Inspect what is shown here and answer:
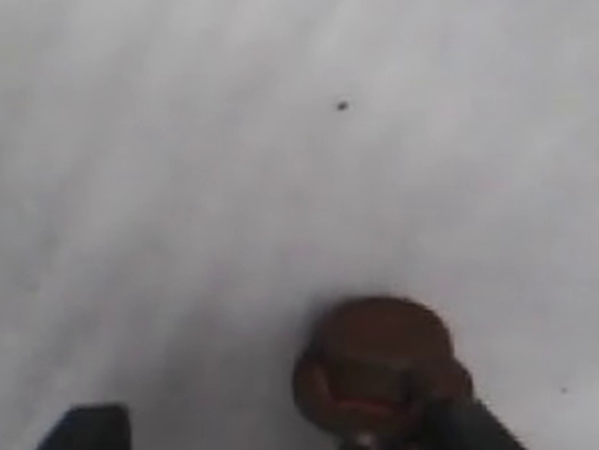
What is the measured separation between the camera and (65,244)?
12.2cm

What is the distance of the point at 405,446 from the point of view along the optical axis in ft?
0.444

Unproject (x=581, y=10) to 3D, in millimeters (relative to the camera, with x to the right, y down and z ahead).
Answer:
(33, -25, 133)

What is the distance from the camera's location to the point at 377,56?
0.127 m

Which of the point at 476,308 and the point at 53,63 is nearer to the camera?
the point at 53,63

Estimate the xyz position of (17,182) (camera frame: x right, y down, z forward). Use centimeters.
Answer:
(-3.0, -0.4, 11.8)

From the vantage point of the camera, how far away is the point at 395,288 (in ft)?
0.453

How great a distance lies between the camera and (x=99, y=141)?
0.119 metres

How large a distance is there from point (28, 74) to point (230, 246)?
0.030m

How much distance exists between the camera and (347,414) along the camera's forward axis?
0.425ft

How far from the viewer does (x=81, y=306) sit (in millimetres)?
125

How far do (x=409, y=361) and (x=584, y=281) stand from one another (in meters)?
0.031

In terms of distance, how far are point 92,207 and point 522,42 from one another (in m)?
0.053

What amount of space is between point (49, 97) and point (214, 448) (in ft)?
0.158

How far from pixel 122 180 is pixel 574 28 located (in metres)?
0.056

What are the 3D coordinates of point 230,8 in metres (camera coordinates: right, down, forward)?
(-0.007, -0.023, 0.119)

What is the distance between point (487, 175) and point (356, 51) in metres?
0.024

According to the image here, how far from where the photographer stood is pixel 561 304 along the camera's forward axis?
5.80 inches

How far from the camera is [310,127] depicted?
0.127m
